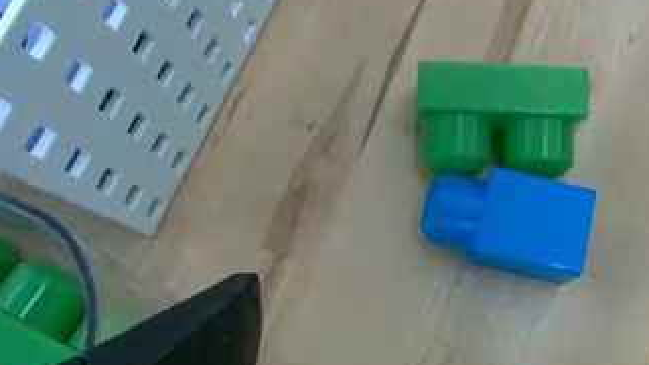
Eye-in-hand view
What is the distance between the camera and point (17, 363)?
8.8 inches

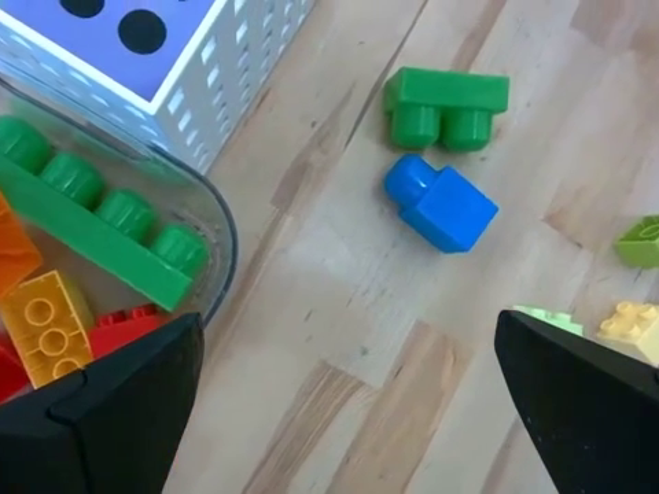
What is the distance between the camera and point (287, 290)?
10.1 inches

